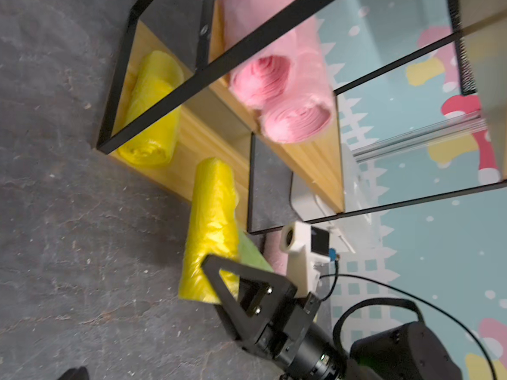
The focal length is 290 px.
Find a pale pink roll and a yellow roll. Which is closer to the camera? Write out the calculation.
Pale pink roll: at (296, 116), depth ≈ 24.3 cm
Yellow roll: at (213, 227), depth ≈ 27.9 cm
Comparison: 24.3 < 27.9
Closer: pale pink roll
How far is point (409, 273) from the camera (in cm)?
73.3
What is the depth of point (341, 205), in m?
0.394
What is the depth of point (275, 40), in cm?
17.4
